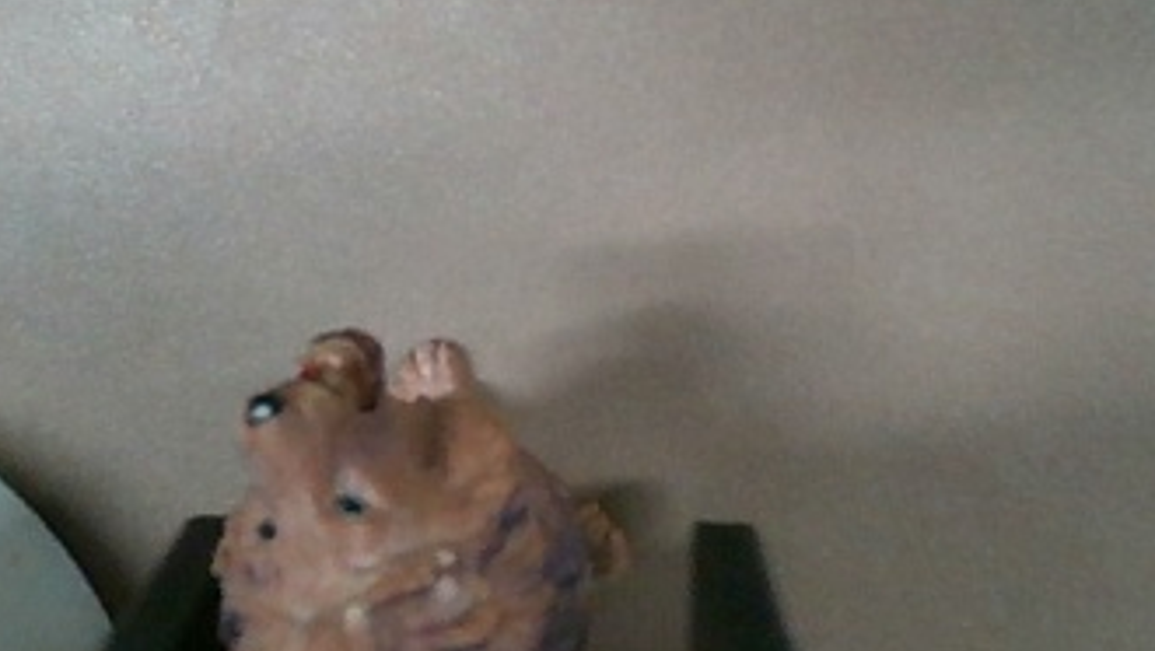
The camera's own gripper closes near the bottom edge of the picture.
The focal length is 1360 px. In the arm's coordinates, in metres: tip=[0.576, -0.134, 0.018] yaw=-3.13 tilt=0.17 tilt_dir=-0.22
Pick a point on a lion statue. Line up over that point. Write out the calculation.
Lion statue: pixel (407, 610)
Spot straight below the gripper: (468, 646)
Error right in the image ≈ 0.007 m (measured in the arm's xy plane; from this camera angle, the point appears left of the landing spot)
Error up in the image ≈ 0.025 m
Image right, in the arm's axes = (cos(yaw), sin(yaw)) = (cos(-3.13), sin(-3.13)) = (-1.000, -0.012)
Image up, in the arm's axes = (-sin(yaw), cos(yaw)) = (0.012, -1.000)
Move = error right × image right + error up × image up = 0.007 × (-1.000, -0.012) + 0.025 × (0.012, -1.000) = (-0.007, -0.025) m
Goal = tip + move = (0.576, -0.134) + (-0.007, -0.025) = (0.569, -0.159) m
Length of the move = √((-0.007)² + (-0.025)²) = 0.026 m
Lined up before moving (within 0.02 m)? 0.026 ≥ 0.02, so no
